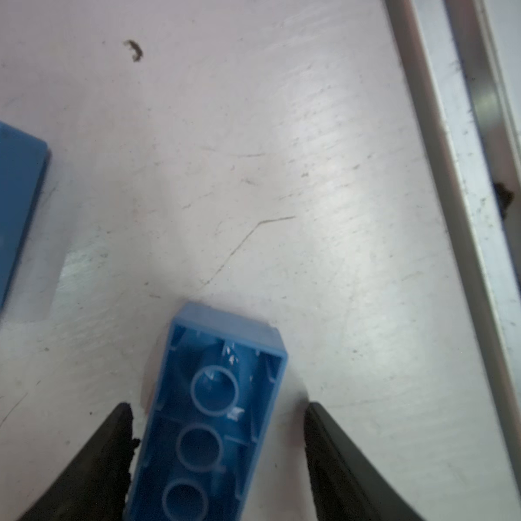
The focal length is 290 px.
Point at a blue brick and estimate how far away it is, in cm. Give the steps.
Pixel: (218, 433)
Edges: (149, 408), (264, 437)
Span in the image = sqrt((264 - 149)**2 + (437 - 408)**2) = 119 px
Real span ~ 3.2 cm
Distance = focal length * real span / span in the image = 290 * 3.2 / 119 = 7.8 cm
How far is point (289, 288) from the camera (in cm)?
9.6
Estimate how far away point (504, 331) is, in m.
0.091
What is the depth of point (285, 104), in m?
0.092
